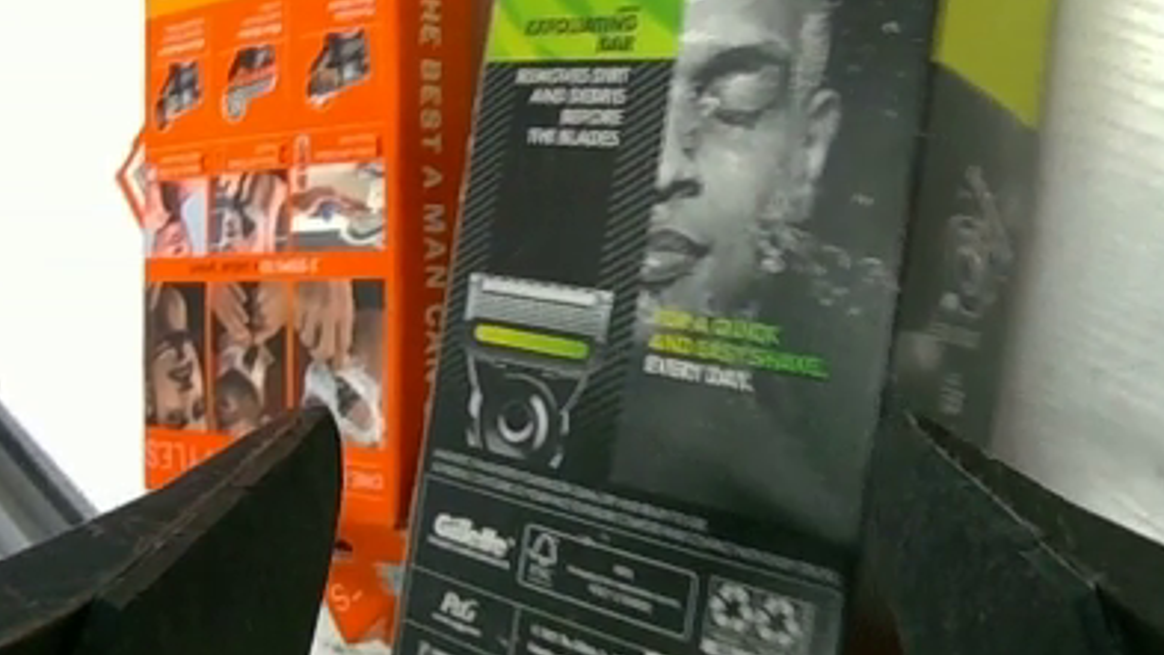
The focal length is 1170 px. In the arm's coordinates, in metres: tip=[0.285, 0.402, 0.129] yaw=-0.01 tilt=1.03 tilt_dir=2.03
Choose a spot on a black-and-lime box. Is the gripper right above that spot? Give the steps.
Black-and-lime box: pixel (741, 238)
Going straight down, the gripper lands at: (778, 387)
Gap right in the picture ≈ -0.008 m
Gap up in the picture ≈ 0.025 m
Picture right, in the arm's axes = (cos(yaw), sin(yaw)) = (cos(-0.01), sin(-0.01)) = (1.000, -0.010)
Picture up, in the arm's axes = (-sin(yaw), cos(yaw)) = (0.010, 1.000)
Move = gap right × picture right + gap up × picture up = -0.008 × (1.000, -0.010) + 0.025 × (0.010, 1.000) = (-0.008, 0.025) m
Goal = tip + move = (0.285, 0.402) + (-0.008, 0.025) = (0.277, 0.427) m
Distance to move = √((-0.008)² + 0.025²) = 0.026 m
Lined up (within 0.02 m)? 0.026 ≥ 0.02, so no
